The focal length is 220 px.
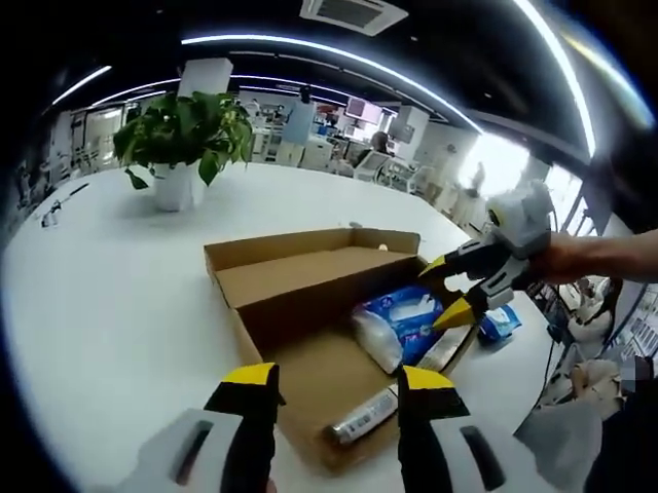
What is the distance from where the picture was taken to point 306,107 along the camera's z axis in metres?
1.966

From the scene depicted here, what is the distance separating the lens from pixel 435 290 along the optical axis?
0.317 metres

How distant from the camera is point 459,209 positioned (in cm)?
385.1

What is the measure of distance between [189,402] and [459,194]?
15.673 ft

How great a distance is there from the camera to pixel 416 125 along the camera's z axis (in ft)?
13.817

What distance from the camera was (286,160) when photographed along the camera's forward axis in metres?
2.411

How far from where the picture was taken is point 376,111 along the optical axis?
8.302 ft

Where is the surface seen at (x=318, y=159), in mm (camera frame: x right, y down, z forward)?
(-268, -1437, 2672)

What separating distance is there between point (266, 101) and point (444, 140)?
15.738 ft

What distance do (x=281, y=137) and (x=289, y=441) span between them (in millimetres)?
2807

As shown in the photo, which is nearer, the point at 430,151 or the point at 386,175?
the point at 386,175

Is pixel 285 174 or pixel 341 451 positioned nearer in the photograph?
pixel 341 451

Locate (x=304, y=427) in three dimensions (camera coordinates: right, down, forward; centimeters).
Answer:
(-3.3, 15.9, 16.8)

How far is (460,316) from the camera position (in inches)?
7.82

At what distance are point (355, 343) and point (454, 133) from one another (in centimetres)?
569.9

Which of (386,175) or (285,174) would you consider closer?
(285,174)

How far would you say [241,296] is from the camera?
0.625 ft

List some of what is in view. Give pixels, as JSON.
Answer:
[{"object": "white table", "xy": [113, 298]}]
